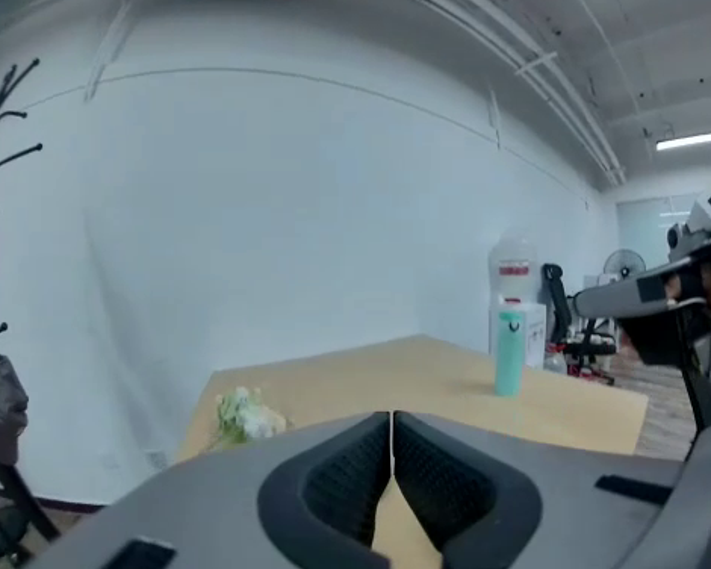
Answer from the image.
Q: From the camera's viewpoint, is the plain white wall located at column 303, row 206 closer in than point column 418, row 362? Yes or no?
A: no
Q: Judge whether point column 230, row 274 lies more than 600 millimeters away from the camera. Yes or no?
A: yes
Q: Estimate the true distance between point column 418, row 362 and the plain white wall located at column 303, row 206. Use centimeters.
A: 89.6 centimeters
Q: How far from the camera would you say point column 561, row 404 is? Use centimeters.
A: 41.3 centimeters
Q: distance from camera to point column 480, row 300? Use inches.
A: 61.2 inches
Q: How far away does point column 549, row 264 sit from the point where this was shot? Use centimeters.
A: 199.5 centimeters
